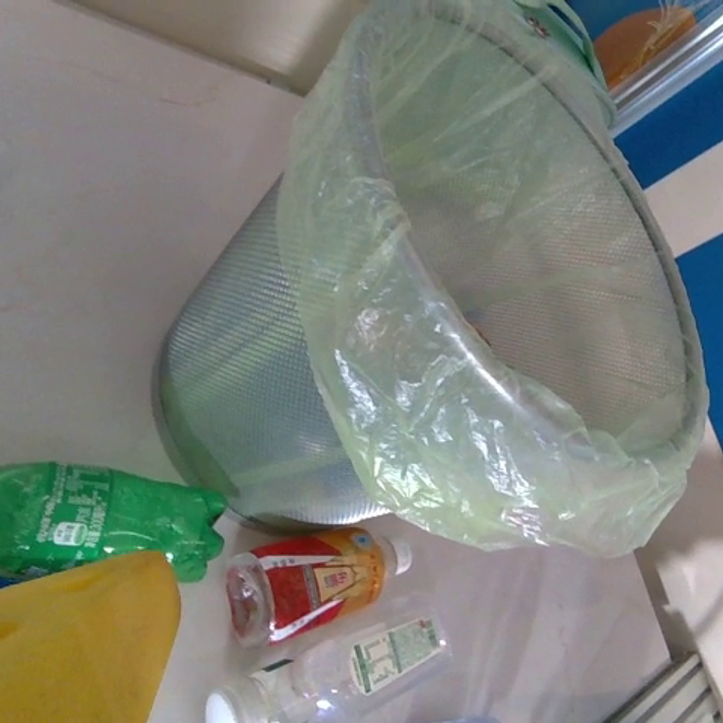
Which way would a fan aimed from the translucent whitish plastic bottle at (x=360, y=669) at the green bottle at (x=42, y=518) push the air, right or left as seen by the camera?
Answer:
left
Would moving the green bottle at (x=42, y=518) a bit to the left, as the camera sees it, bring it sideways closer to the translucent whitish plastic bottle at (x=360, y=669)?
Answer:
no
